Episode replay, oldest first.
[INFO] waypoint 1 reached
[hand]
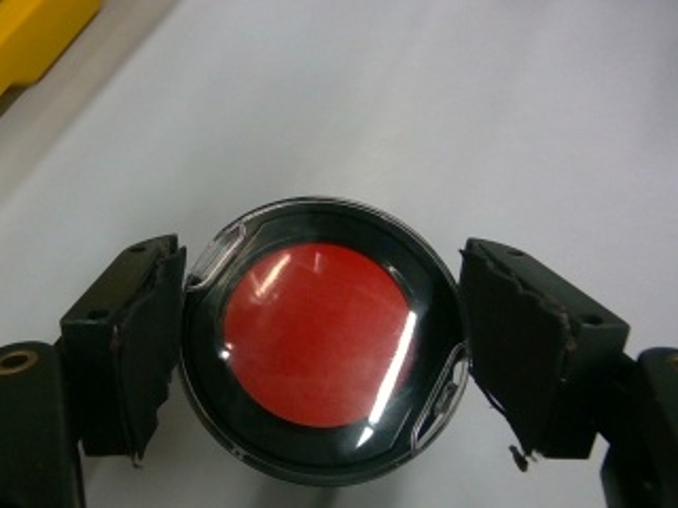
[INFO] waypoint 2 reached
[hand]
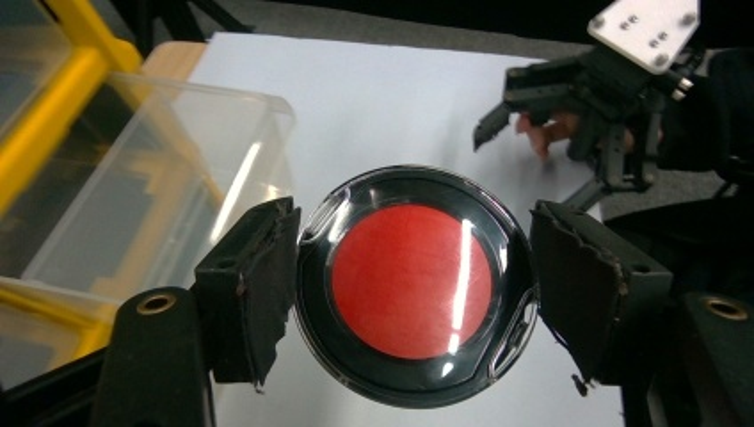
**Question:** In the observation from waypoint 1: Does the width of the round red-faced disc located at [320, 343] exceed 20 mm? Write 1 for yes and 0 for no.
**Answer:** 1

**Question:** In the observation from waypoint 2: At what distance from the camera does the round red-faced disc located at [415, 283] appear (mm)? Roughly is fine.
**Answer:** Approximately 84 mm.

